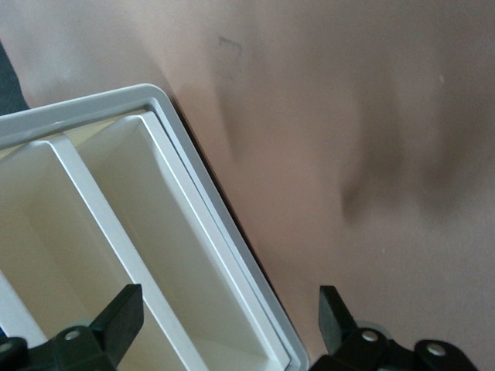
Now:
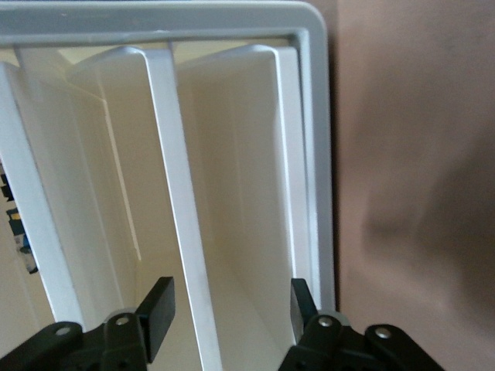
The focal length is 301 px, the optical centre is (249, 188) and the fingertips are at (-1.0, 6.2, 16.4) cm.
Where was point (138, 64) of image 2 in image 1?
[46, 150]
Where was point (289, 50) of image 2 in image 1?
[149, 113]
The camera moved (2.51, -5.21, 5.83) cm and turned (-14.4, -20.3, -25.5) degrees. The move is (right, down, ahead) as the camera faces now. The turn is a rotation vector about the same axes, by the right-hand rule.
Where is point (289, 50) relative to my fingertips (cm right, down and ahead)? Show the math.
Match in image 1: (149, 113)
Lens distortion: small
Without the rotation = (149, 113) rotated by (14.4, 20.3, 25.5) degrees = (314, 15)
Parallax in y = 15 - 50 = -35 px
Pixels from centre = 15 - 188 = -173 px
Depth = (focal length * move down - pixels from centre * move ahead) / parallax = (301 * (-5.21) - (-173) * 5.83) / (-35) = (-1568.21 - (-1008.59)) / (-35) = -559.62 / (-35) = 16.0 cm
Right of the camera = (x - centre x) * depth / focal length = (289 - 249) * 16.0 / 301 = 2.1 cm
Down from the camera = (y - centre y) * depth / focal length = (50 - 188) * 16.0 / 301 = -7.3 cm
Offset = (right, down, depth) - fingertips = (2.1, -7.3, 16.0) - (-1.0, 6.2, 16.4) = (3.1, -13.5, -0.4) cm
Between the fingers? no
